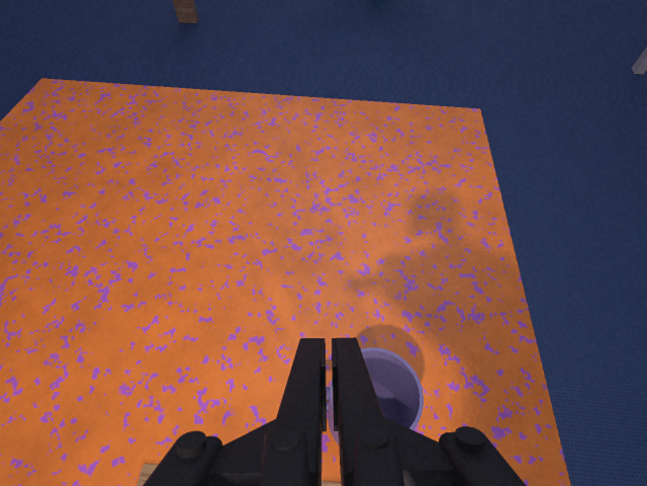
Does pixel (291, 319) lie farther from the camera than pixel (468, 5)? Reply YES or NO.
NO
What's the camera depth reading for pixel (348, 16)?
approx. 2.19 metres
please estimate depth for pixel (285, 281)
approx. 0.46 metres
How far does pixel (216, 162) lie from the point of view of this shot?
approx. 0.58 metres
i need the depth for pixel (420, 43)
approx. 2.02 metres
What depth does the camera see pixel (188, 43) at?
approx. 1.99 metres
